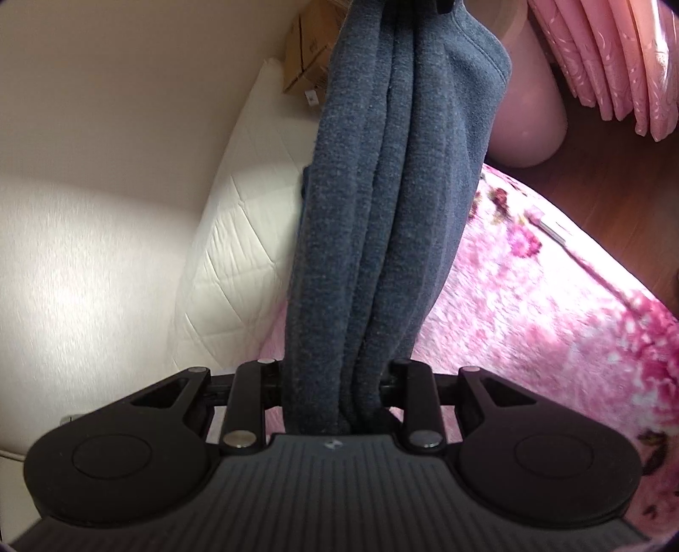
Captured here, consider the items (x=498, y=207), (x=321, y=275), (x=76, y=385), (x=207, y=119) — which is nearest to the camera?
(x=321, y=275)

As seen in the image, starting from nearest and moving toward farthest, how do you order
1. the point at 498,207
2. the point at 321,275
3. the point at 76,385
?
the point at 321,275 → the point at 498,207 → the point at 76,385

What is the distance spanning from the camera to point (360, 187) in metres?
0.083

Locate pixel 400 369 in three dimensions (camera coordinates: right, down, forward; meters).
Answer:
(0.021, 0.030, 0.103)

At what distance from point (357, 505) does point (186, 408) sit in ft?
0.163

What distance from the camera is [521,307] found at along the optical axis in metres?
0.388

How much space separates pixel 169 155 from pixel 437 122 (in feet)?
2.751

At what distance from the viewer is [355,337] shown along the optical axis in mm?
94

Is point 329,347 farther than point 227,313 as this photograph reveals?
No

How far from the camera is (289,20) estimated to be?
2.001 feet

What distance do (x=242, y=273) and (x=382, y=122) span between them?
77.7cm

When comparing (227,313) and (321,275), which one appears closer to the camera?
(321,275)

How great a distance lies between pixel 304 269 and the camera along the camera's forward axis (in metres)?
0.085

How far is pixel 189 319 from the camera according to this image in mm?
876

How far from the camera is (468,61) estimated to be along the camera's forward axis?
0.084 m

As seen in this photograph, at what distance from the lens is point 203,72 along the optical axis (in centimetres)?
61.8

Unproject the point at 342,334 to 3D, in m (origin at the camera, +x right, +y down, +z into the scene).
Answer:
(0.001, 0.015, 0.086)

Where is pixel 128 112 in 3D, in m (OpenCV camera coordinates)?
(-0.535, -0.431, 0.589)

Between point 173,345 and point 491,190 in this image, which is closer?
point 491,190

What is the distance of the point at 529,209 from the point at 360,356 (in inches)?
16.55

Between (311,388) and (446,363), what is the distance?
0.442 meters

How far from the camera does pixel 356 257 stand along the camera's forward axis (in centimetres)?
8.5

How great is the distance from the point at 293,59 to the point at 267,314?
2.186ft
